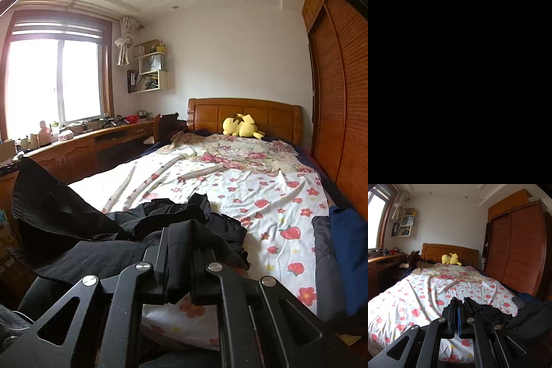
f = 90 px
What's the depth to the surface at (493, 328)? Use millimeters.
~65 millimeters

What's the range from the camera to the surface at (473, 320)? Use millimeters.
~77 millimeters

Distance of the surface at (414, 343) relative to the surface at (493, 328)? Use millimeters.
~66 millimeters

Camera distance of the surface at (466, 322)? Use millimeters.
~76 millimeters

